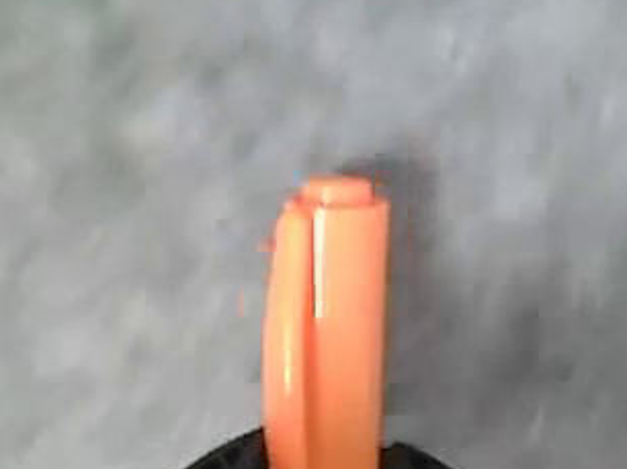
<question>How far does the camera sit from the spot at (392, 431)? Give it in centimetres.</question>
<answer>Approx. 12.8 centimetres</answer>
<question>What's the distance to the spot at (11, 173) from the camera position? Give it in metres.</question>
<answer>Approx. 0.122 metres</answer>
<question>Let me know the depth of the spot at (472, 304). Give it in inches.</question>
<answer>Approx. 4.9 inches</answer>
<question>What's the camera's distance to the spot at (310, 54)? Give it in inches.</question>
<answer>Approx. 4.5 inches</answer>
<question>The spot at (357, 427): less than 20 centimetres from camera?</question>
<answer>Yes</answer>
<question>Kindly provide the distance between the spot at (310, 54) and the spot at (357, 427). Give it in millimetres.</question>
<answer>Approx. 47 millimetres</answer>
